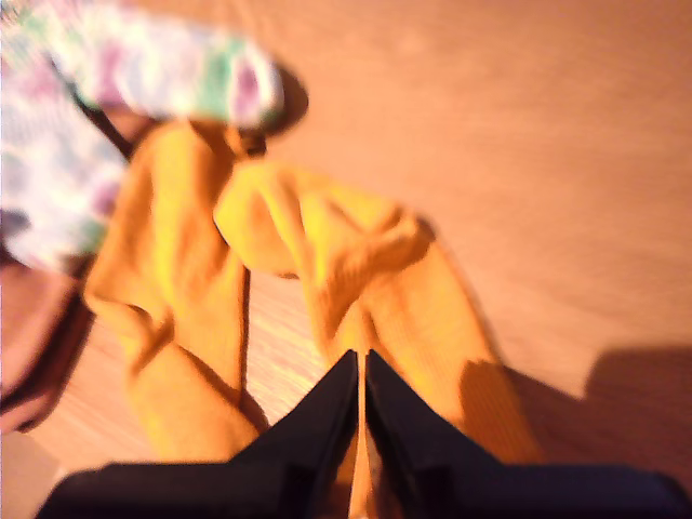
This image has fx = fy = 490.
[INFO] farther from lens, pixel (164,54) or pixel (588,415): pixel (164,54)
[INFO] estimated depth of pixel (420,115): 266 mm
[INFO] pixel (410,359) or pixel (582,54) in front: pixel (410,359)
[INFO] Distance (pixel (410,359), pixel (164,54)): 211 mm
[INFO] pixel (621,170) z-depth: 229 mm
[INFO] spatial distance pixel (158,100) to pixel (621,170): 237 mm
